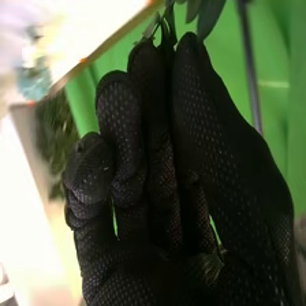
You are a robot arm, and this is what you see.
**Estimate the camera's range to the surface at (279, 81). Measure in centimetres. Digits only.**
103.9

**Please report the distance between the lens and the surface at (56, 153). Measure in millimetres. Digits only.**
2661

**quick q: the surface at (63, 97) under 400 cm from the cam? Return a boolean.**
true

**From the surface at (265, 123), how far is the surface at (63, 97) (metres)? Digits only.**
2.847

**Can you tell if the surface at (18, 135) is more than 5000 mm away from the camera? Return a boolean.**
false

